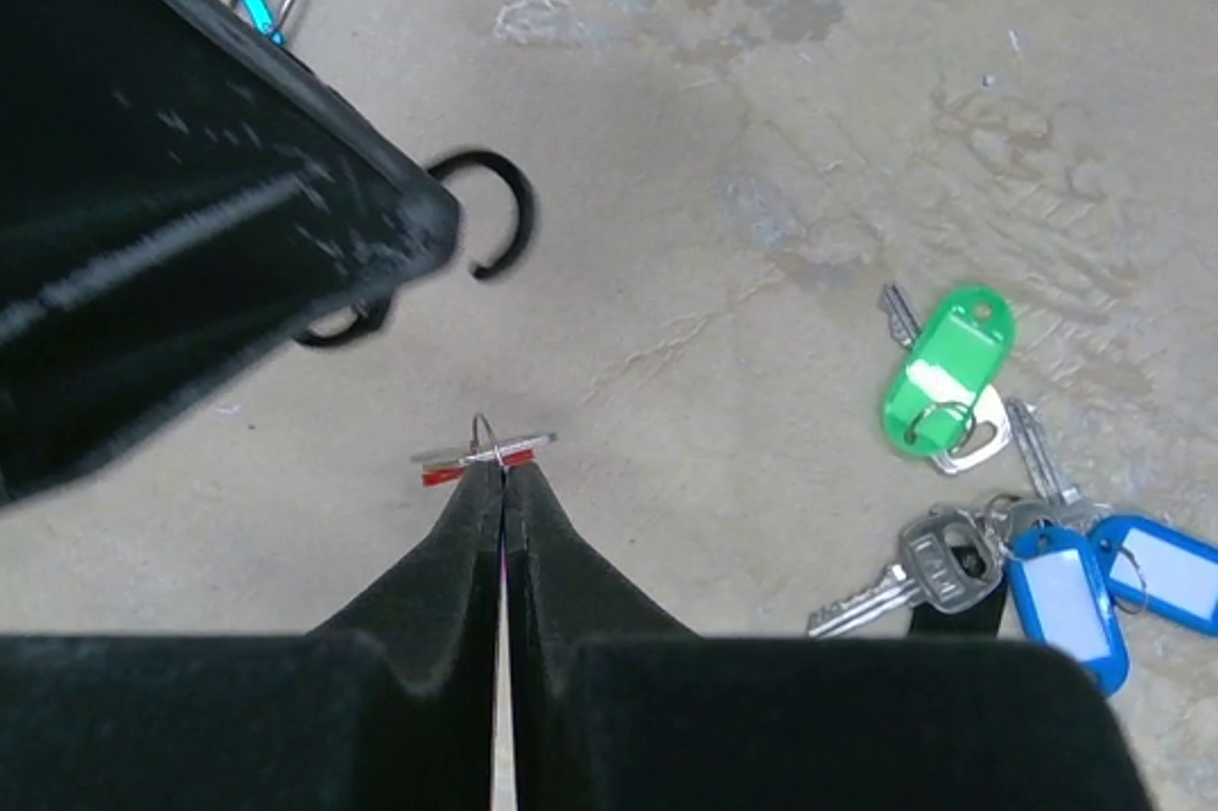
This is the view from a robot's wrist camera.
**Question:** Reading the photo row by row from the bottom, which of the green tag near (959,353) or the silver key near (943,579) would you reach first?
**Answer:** The silver key

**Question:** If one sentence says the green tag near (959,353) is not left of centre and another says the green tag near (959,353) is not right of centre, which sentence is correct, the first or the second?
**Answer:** The first

